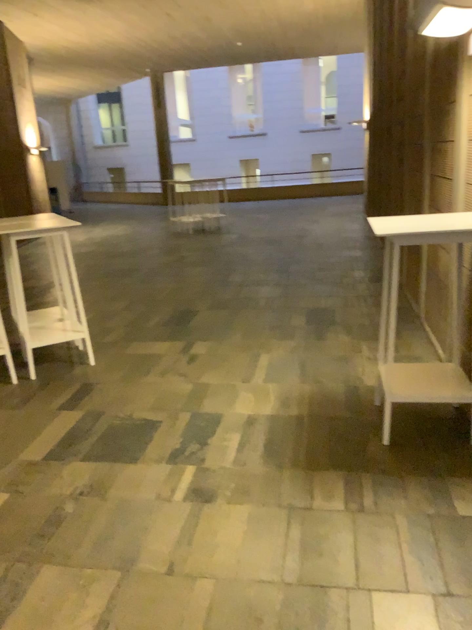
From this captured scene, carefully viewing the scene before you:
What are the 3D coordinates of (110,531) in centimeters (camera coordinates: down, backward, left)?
(100, -235, 56)

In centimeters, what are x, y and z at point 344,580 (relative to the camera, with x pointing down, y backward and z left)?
(104, -200, -42)

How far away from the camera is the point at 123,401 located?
3.65 meters

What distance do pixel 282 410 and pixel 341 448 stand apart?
56 centimetres

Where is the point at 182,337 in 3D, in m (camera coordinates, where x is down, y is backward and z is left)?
(0.27, -4.86, 0.49)

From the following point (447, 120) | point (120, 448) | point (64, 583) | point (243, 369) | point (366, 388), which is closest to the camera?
point (64, 583)

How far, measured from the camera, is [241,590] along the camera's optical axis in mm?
1986

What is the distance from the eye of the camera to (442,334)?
11.8 ft

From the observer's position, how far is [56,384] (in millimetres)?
4008

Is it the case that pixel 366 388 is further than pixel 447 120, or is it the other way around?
pixel 366 388

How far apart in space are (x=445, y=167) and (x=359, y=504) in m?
2.17

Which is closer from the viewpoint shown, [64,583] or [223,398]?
[64,583]

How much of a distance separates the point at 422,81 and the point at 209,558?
160 inches

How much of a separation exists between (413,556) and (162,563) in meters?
1.01

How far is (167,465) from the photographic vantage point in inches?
112

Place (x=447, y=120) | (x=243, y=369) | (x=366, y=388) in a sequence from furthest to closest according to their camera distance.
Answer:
(x=243, y=369) > (x=366, y=388) > (x=447, y=120)

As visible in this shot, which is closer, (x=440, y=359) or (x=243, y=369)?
(x=440, y=359)

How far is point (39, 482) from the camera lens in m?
2.76

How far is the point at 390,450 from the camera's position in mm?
2836

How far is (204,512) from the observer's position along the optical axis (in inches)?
96.2

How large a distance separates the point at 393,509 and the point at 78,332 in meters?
2.89

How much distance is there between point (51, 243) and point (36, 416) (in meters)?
1.37

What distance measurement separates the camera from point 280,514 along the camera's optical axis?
2.39 m
